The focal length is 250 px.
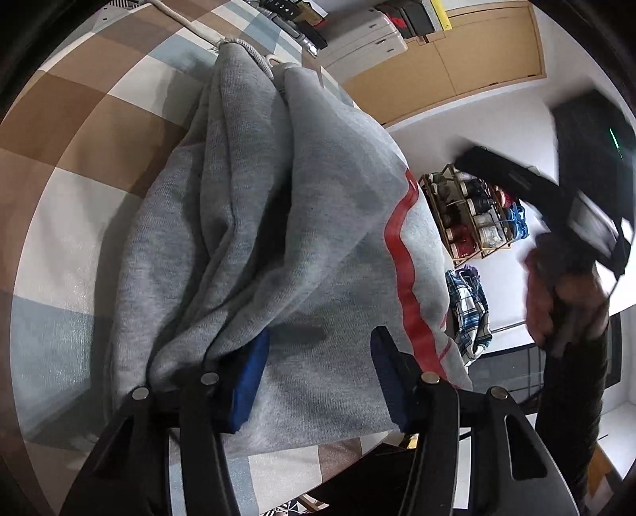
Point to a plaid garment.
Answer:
[469, 314]

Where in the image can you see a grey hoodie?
(278,238)

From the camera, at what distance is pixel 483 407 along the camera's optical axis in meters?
0.060

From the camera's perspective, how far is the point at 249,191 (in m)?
0.098

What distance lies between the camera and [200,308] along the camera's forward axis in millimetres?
89

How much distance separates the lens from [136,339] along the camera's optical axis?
7.1cm

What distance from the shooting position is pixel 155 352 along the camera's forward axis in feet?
0.254

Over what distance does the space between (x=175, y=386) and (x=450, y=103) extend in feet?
6.944

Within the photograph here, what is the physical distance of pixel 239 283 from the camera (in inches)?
3.76

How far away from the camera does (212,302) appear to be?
0.089 meters

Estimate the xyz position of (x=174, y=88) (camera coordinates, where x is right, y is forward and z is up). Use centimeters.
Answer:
(-10.0, 11.2, 12.7)

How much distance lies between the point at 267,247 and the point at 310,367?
0.199 ft

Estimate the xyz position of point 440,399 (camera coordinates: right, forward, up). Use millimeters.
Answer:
(38, 61, -39)

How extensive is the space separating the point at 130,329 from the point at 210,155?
0.272ft

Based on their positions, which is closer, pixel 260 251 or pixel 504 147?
pixel 260 251

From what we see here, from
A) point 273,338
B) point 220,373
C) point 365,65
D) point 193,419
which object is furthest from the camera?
point 365,65

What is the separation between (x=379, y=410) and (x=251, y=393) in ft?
0.223
